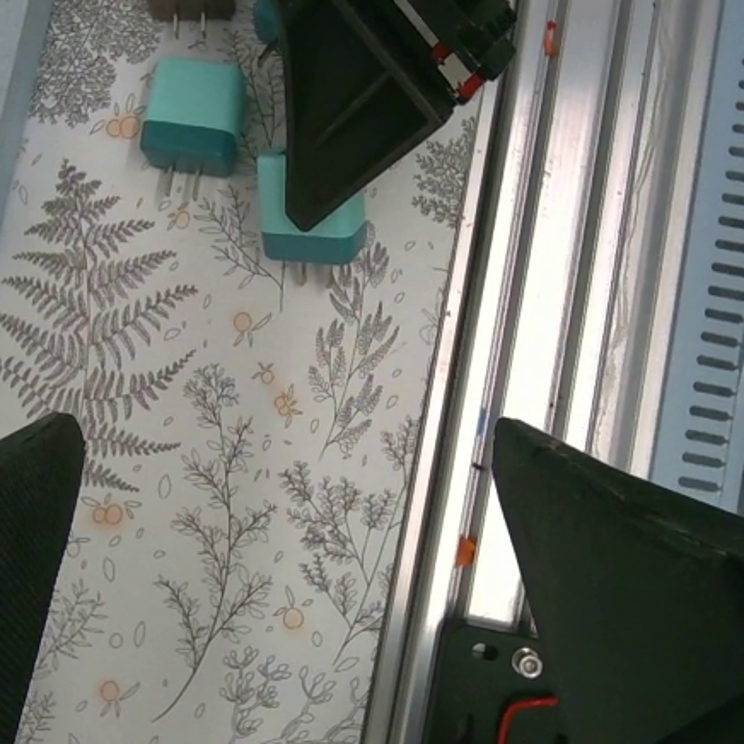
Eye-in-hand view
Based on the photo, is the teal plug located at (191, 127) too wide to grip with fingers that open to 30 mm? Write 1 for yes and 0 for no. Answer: 1
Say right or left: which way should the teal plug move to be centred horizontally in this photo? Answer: right
